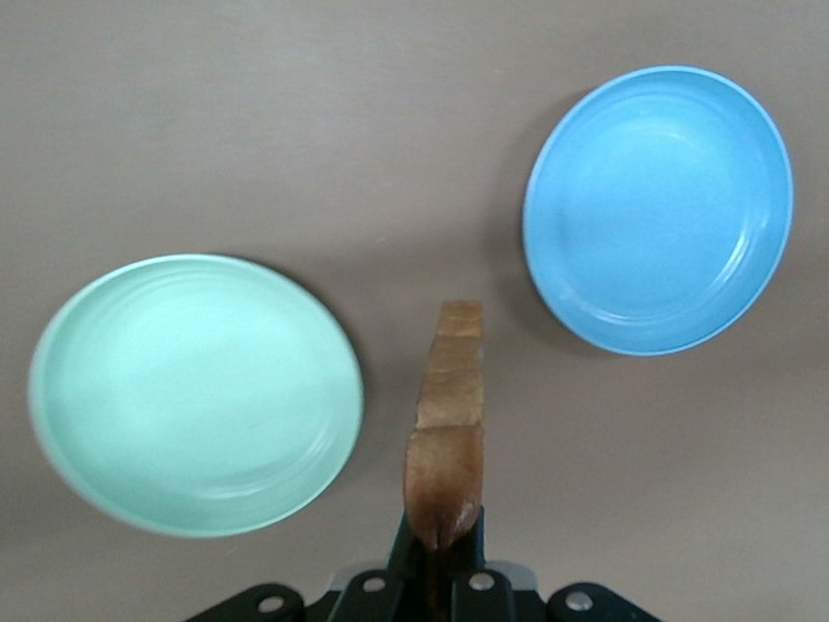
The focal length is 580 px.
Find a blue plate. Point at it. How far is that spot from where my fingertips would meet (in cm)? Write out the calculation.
Where the fingertips would meet: at (441, 537), depth ≈ 16.4 cm
Blue plate: at (658, 209), depth ≈ 41.3 cm
Ahead = object depth - fingertip depth = 41.3 - 16.4 = 24.9 cm
Right of the fingertips ≈ 13.8 cm
Down from the fingertips ≈ -13.9 cm
Total distance = √(ahead² + right² + down²) = √(24.9² + 13.8² + (-13.9)²) = 31.7 cm
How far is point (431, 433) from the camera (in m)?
0.146
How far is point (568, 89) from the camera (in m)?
0.389
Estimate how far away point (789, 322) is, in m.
0.469
